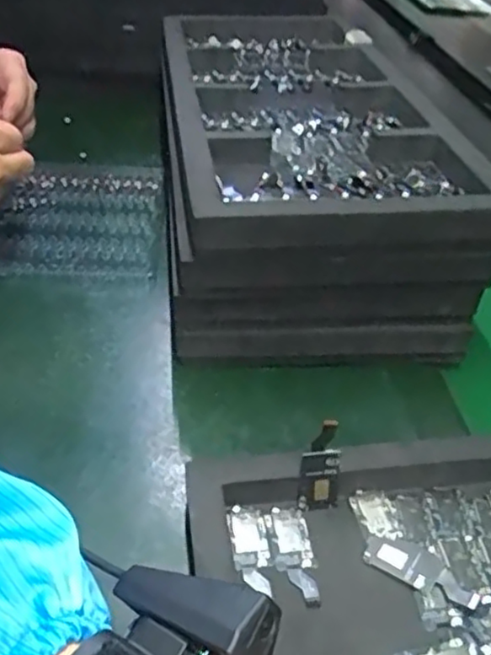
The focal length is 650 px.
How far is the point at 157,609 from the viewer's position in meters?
0.268

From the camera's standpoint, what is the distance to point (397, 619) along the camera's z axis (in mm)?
321

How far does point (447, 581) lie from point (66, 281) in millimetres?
386

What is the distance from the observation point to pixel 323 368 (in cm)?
48.8

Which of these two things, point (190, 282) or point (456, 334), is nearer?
point (190, 282)

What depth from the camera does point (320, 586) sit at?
335 mm

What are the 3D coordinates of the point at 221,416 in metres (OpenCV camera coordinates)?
(-0.016, 0.061, 0.443)

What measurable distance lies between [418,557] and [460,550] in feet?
0.082

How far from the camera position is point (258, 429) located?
0.437 meters

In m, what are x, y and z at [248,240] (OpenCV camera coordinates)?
(0.001, -0.056, 0.424)

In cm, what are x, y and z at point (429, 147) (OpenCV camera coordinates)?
(14.3, -13.8, 51.5)

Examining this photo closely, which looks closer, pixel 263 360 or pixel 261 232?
pixel 261 232

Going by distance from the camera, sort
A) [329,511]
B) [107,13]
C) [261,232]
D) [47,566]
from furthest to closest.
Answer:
[107,13] → [261,232] → [329,511] → [47,566]

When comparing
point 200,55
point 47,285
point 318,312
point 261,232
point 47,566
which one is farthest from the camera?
point 200,55

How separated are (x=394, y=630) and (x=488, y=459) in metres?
0.121

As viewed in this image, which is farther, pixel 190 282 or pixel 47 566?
pixel 190 282

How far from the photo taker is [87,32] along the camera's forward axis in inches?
31.17

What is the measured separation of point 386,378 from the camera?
1.593 ft

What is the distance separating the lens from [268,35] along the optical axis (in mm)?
772

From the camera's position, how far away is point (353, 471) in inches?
14.90

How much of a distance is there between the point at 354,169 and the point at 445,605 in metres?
0.321

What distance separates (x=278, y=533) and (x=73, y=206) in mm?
434

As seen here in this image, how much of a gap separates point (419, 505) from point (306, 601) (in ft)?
0.314
